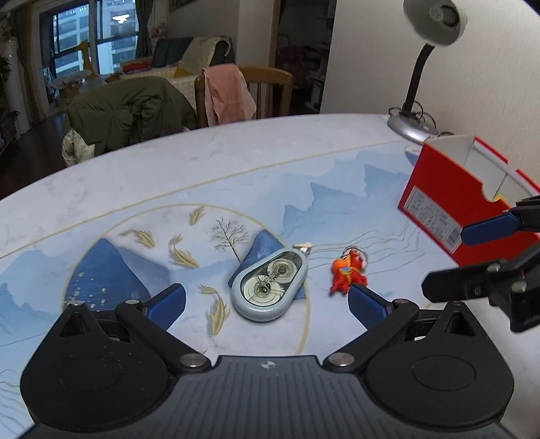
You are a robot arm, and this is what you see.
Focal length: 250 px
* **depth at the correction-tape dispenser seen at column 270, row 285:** 21.9cm
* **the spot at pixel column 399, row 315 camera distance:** 7.8cm
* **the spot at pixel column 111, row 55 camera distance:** 303.6cm
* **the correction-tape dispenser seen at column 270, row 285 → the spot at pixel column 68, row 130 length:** 108.0cm
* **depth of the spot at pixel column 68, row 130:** 75.1cm
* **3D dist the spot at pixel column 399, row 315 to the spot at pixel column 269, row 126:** 49.6cm
